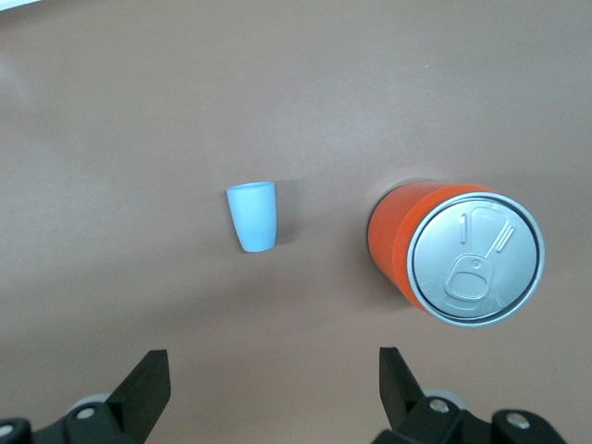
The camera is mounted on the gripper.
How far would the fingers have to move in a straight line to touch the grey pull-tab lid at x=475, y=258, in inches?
approximately 13 in
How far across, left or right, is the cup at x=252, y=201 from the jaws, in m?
left 0.06 m
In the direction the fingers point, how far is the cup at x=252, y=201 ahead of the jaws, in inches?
approximately 16 in
